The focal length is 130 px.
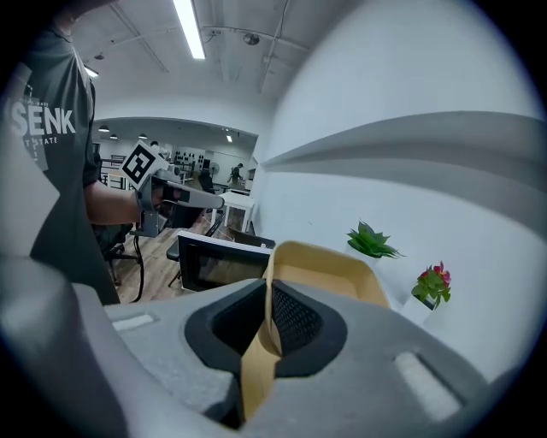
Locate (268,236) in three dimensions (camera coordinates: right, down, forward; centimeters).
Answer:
(-5.6, 25.8, 175.2)

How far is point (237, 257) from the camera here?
15.37 inches

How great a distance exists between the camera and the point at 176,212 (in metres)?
0.20

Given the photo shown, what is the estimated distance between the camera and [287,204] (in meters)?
1.32

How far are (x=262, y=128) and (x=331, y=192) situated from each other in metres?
2.61

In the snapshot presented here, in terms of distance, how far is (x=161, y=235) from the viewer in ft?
5.53

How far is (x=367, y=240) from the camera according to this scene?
0.29 m

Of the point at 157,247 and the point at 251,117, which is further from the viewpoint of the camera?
the point at 251,117

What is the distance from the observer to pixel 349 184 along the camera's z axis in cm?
59.1

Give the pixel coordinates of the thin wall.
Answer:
(328, 270)

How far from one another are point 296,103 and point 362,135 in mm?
1055

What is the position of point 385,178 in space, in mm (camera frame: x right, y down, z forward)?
(441, -155, 405)

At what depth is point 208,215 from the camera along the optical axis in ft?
9.88

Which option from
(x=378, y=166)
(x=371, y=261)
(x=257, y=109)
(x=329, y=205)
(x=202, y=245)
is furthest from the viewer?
(x=257, y=109)

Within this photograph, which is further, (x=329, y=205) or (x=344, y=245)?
(x=329, y=205)

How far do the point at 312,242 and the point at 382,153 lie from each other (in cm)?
62.5

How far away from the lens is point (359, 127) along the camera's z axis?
369 mm

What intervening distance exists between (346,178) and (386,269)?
18.36 inches
